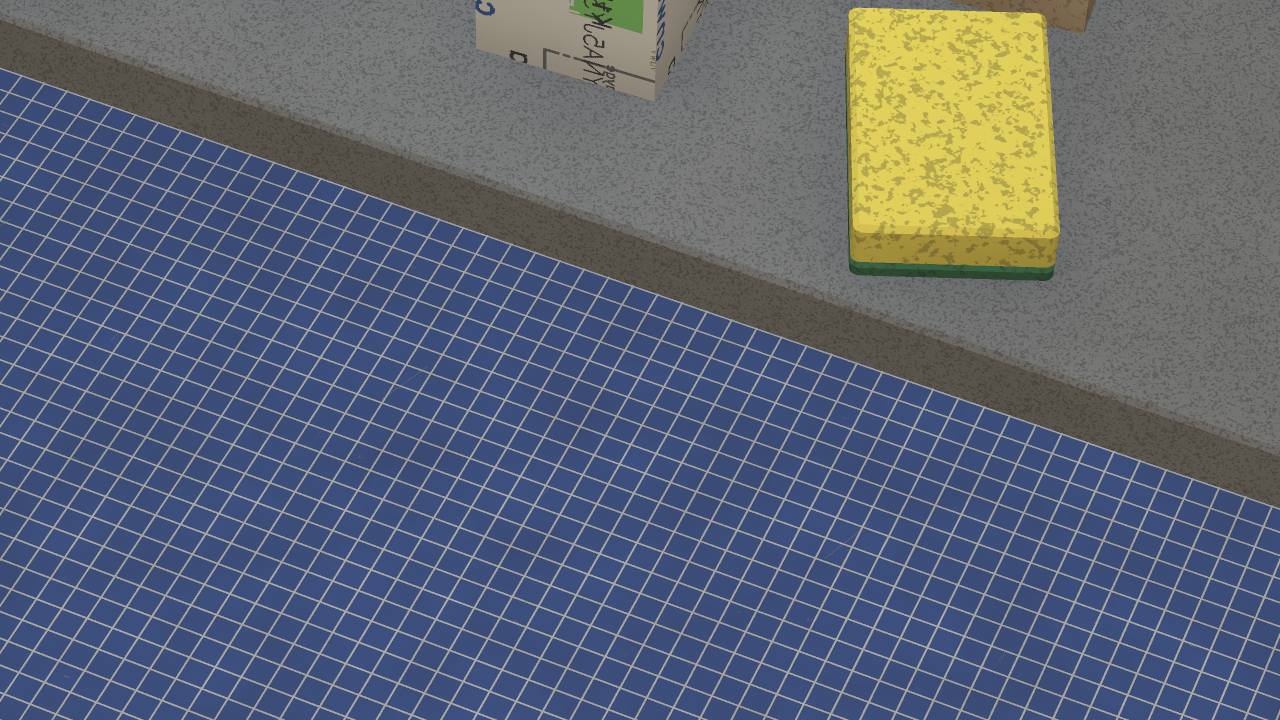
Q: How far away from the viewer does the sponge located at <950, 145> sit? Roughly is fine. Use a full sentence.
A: The estimated depth of the sponge located at <950, 145> from the camera is 1.4 meters.
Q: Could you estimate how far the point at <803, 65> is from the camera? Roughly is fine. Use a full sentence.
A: The point at <803, 65> sits 1.5 meters from the camera.
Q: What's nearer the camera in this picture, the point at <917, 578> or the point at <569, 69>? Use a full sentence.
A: The point at <917, 578> and the point at <569, 69> differ in depth, and the closer of them is the point at <569, 69>.
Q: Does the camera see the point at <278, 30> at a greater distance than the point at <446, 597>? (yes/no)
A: no
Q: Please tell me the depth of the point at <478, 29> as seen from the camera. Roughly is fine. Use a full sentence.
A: The camera sees the point at <478, 29> at a depth of 1.4 meters.
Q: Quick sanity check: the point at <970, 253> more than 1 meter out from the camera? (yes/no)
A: yes
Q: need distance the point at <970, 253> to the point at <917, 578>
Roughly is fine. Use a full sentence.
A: The real-world distance between the point at <970, 253> and the point at <917, 578> is approximately 1.1 meters.
